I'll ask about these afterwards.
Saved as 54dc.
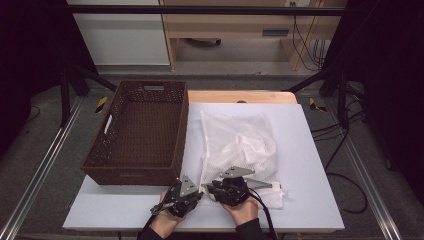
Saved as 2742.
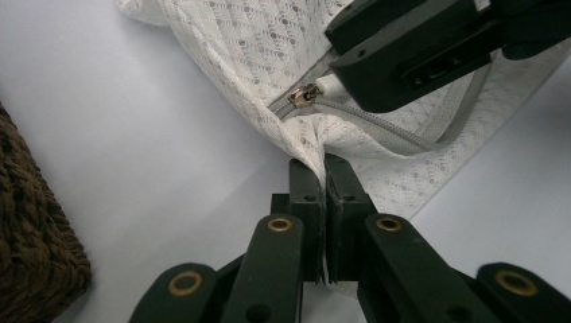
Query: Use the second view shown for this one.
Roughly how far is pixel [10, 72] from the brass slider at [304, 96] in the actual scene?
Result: 14 cm
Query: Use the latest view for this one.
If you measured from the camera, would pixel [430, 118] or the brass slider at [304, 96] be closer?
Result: the brass slider at [304, 96]
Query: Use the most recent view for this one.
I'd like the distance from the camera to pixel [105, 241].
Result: 10 cm
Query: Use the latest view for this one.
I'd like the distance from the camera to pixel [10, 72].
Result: 14 cm
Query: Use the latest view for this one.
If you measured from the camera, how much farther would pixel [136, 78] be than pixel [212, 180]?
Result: 2 cm
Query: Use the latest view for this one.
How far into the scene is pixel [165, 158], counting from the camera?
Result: 12 cm
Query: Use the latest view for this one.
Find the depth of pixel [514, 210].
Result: 11 cm
